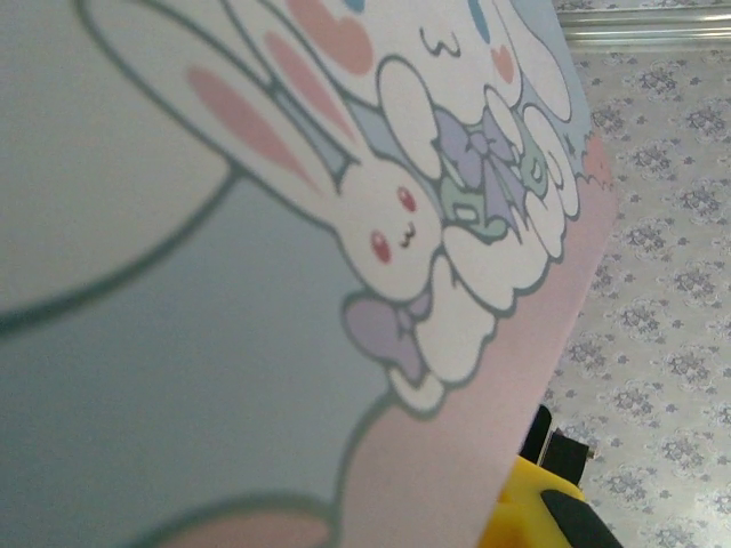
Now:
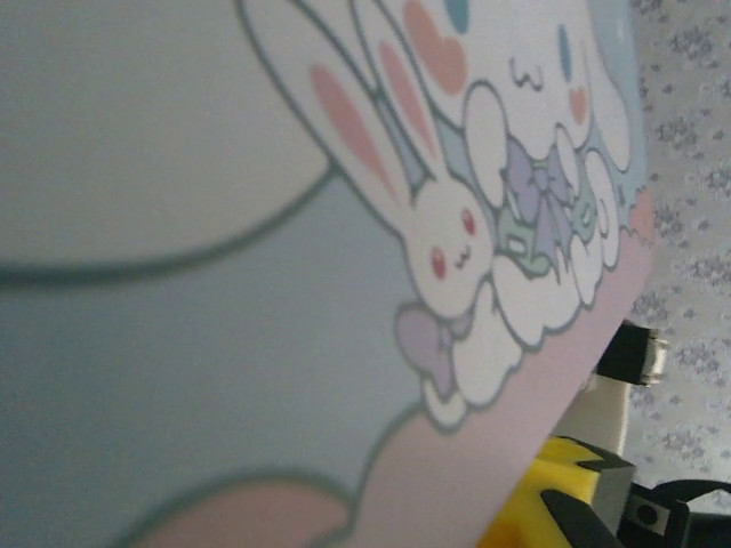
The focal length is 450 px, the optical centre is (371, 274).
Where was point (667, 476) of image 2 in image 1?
[614, 519]
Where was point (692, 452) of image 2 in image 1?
[635, 493]
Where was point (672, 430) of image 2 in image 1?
[615, 473]
